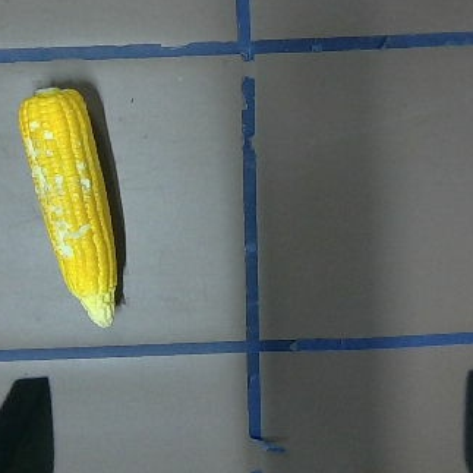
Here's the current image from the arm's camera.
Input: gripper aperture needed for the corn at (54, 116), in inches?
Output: roughly 1.9 in
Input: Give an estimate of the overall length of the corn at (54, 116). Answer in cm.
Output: roughly 18.1 cm
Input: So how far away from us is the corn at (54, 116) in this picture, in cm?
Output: roughly 46.4 cm
